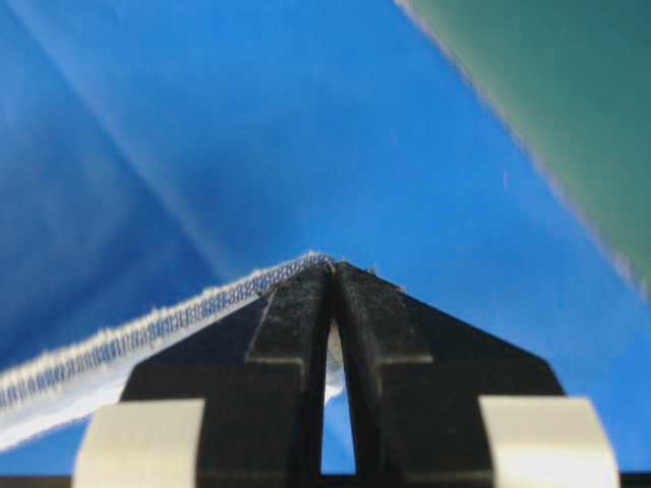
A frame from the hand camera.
The photo places the point at <219, 105> at a depth of 12.9 inches.
Seen from the camera, the point at <482, 424> lies at a depth of 2.8 inches.
Looking through the camera, the point at <437, 400> is about 3.0 inches away.
The depth at the point at <231, 149> is 12.8 inches.
Looking through the camera, the point at <41, 156> is about 12.4 inches away.
